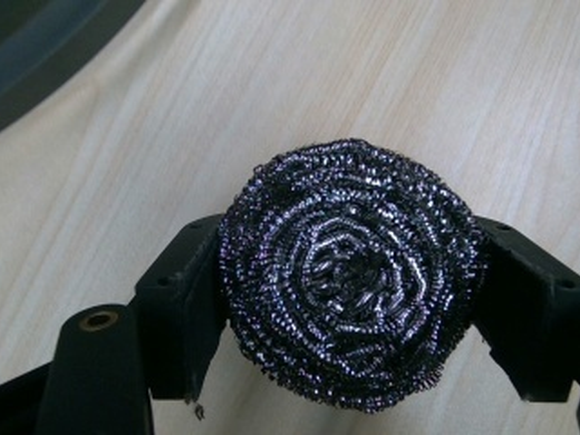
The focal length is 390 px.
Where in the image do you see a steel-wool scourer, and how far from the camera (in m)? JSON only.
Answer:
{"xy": [352, 287], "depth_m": 0.079}

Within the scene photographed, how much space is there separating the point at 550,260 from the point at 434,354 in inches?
1.17

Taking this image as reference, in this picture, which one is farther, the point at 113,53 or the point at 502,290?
the point at 113,53

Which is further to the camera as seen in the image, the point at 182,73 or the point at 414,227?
the point at 182,73

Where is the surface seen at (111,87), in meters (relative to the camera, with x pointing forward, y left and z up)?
(0.141, 0.063, 0.046)

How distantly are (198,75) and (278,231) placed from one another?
0.283 feet

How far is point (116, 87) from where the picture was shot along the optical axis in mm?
141

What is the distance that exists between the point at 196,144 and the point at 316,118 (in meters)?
0.043

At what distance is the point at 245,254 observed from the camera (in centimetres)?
8.3

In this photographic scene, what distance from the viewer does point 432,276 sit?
0.258ft

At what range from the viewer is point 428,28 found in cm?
14.3

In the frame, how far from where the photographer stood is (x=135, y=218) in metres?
0.136

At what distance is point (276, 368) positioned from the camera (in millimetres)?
82

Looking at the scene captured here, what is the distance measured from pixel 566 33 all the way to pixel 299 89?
0.339ft

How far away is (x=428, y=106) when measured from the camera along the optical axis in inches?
5.47

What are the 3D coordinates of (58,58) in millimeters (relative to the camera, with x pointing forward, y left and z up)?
(132, 76, 52)

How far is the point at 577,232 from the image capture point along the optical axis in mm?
133
